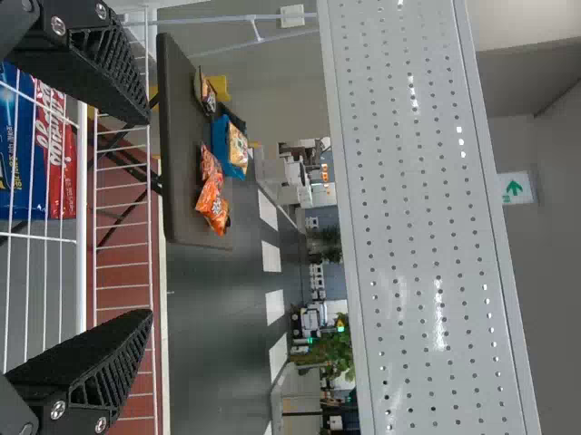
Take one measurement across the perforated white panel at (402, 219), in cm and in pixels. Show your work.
Physical span ≈ 19.1 cm
Endpoints: (341, 226), (502, 209)
Span in the image = sqrt((502 - 341)^2 + (226 - 209)^2) = 162 px
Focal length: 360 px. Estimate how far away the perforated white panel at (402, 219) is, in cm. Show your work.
Depth = focal length * physical span / span in the image = 360 * 19.1 / 162 = 42.4 cm
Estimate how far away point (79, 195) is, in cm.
47.7
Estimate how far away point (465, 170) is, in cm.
43.0
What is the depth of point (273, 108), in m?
2.025
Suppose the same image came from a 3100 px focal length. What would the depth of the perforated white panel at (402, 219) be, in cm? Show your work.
Depth = focal length * physical span / span in the image = 3100 * 19.1 / 162 = 365.5 cm
